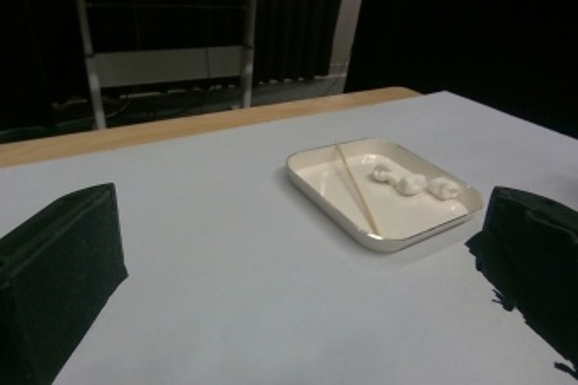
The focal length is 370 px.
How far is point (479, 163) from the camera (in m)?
0.443
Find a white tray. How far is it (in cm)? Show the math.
Location: (414, 216)
Opposite edges: (304, 151), (442, 230)
Span in the image = sqrt((442 - 304)^2 + (230 - 151)^2) = 159 px
Real span ≈ 15.7 cm
Depth = focal length * real span / span in the image = 370 * 15.7 / 159 = 36.5 cm
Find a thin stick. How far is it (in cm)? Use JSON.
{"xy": [367, 208], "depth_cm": 33.6}
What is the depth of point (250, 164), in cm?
39.4
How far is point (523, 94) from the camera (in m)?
0.925
